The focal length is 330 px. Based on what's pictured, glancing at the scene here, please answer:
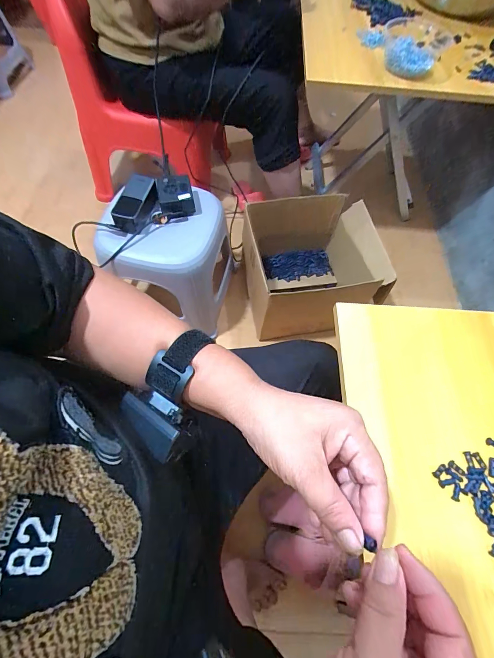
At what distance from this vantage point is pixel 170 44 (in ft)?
2.25

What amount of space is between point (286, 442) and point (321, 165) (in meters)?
1.40

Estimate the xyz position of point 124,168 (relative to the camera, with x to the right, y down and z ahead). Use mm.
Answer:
(-389, -511, 1027)

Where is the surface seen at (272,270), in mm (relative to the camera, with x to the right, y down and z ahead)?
(80, -191, 1051)

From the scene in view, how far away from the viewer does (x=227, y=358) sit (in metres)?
0.27

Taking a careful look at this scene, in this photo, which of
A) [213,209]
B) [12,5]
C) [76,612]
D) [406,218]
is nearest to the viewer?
[76,612]

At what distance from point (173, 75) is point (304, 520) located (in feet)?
3.47

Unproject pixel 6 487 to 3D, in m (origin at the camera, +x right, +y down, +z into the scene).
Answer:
(-0.122, 0.080, 0.168)

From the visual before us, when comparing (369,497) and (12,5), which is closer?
(369,497)

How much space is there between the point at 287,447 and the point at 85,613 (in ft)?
0.48

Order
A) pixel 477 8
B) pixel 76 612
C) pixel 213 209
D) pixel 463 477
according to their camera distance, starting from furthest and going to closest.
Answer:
pixel 477 8, pixel 213 209, pixel 463 477, pixel 76 612

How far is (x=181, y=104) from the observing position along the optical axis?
85.5 centimetres

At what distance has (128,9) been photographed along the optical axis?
68.8 cm

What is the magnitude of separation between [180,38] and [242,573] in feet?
3.50

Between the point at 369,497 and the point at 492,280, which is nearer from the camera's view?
the point at 369,497

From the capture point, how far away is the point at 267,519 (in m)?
0.74

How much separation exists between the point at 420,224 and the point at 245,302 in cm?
72.4

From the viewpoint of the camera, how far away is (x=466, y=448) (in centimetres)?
34.0

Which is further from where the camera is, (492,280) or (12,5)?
(12,5)

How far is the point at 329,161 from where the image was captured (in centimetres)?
133.8

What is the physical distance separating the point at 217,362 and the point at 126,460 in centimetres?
10.4

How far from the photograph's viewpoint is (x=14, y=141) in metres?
1.38

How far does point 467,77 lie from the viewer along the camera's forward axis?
2.347 feet
